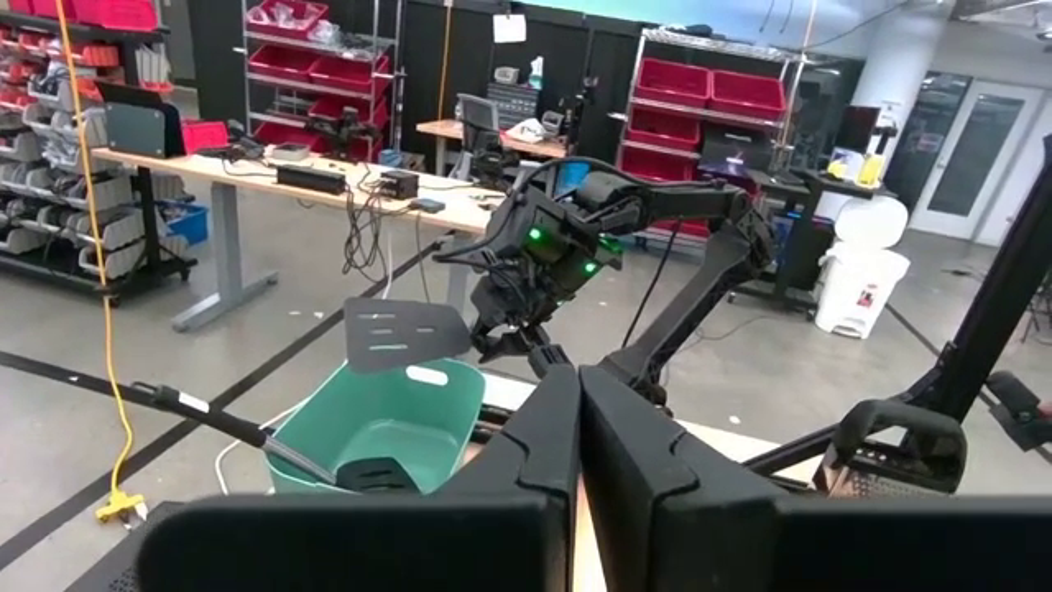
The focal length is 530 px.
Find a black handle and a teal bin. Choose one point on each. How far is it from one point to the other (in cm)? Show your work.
Black handle: at (173, 402), depth ~ 46.0 cm
Teal bin: at (400, 413), depth ~ 77.4 cm
Offset in the image plane ~ 14.4 cm
Depth offset = 77.4 - 46.0 = 31.4 cm
Straight-line distance = sqrt(offset in the image plane**2 + depth offset**2) = sqrt(14.4**2 + 31.4**2) = 34.5 cm
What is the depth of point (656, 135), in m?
4.060
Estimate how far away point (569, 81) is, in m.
4.513
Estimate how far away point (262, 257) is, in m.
3.335
